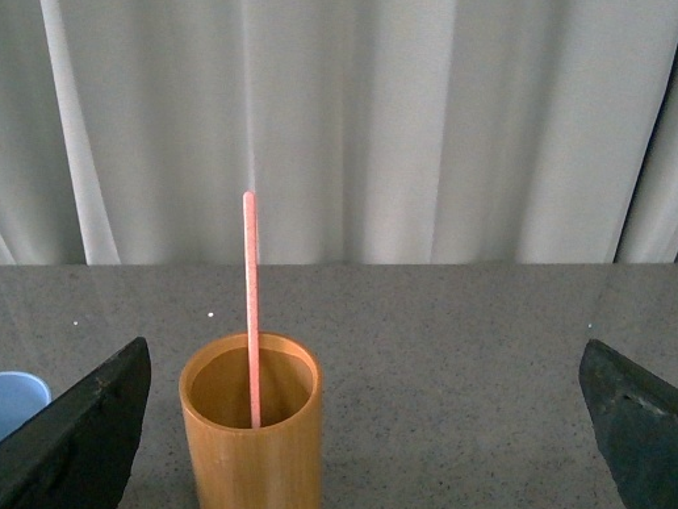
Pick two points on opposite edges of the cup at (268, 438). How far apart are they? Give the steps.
True size ≈ 7.6 cm
Edges: (187, 438), (321, 438)
Apparent size = 321 − 187 = 134 px
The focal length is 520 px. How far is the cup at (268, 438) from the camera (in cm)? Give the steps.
Distance from the camera = focal length × true size / apparent size = 520 × 7.6 / 134 = 29.5 cm
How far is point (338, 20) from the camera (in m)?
0.51
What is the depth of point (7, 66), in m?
0.54
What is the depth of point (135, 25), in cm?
50.9
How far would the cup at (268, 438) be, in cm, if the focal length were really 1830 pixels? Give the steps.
Distance from the camera = focal length × true size / apparent size = 1830 × 7.6 / 134 = 103.8 cm
